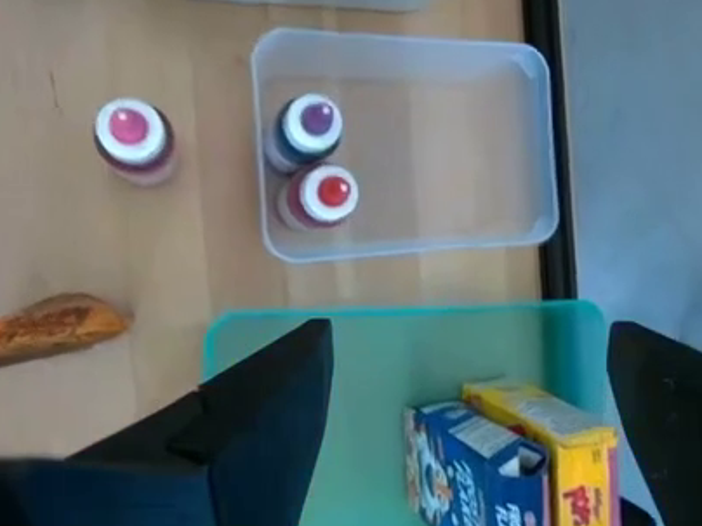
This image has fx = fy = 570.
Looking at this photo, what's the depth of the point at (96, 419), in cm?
35.2 cm.
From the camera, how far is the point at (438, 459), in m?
0.343 m.
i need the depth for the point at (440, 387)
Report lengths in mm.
404 mm.
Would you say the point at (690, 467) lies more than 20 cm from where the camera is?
No.
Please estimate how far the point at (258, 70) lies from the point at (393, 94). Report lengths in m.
0.105 m.
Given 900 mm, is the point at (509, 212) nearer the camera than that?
Yes.
